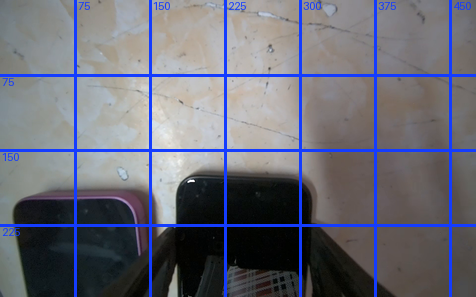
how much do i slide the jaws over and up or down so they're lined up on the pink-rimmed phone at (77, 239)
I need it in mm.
Left 88 millimetres; up 4 millimetres

